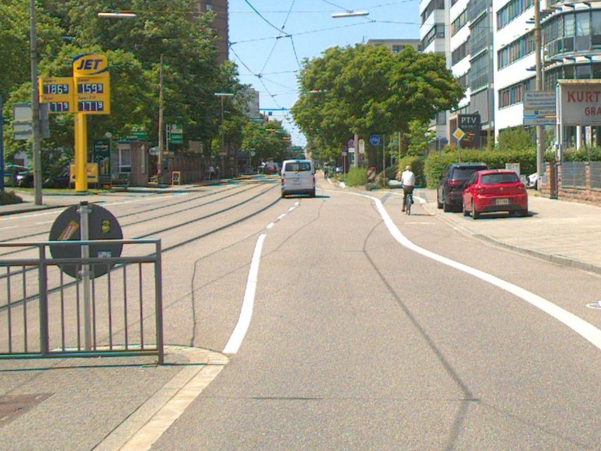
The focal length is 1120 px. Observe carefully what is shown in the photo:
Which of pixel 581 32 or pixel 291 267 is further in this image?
pixel 581 32

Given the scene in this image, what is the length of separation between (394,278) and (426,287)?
4.31ft

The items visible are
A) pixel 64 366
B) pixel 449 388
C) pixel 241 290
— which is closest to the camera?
pixel 449 388

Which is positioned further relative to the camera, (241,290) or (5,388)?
(241,290)

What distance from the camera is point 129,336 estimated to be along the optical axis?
33.8ft

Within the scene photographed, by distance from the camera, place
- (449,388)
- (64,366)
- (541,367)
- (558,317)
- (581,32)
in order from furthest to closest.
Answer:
(581,32) > (558,317) > (64,366) > (541,367) > (449,388)

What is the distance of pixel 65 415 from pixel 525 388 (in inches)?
117

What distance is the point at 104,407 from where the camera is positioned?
713 centimetres

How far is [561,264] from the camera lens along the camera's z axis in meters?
17.4

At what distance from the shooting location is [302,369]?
27.6 ft

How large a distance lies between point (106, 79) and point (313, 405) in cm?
6315

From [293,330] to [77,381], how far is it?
2557 mm

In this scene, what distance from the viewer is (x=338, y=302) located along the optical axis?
40.7 ft

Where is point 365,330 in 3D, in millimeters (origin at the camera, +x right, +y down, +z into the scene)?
(596, 915, 10264)

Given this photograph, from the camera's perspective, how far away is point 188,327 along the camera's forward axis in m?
10.9

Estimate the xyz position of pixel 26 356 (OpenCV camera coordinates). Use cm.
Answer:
(-219, 100, 938)

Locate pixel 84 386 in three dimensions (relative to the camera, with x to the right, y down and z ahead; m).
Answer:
(-1.48, 1.05, 8.01)

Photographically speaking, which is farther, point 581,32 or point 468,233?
point 581,32

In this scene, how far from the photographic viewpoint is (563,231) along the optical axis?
76.8 feet

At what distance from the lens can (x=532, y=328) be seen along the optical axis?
1033 centimetres

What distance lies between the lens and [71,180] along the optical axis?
236ft

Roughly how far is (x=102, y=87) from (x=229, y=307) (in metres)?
58.1

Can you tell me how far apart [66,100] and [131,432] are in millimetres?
64141
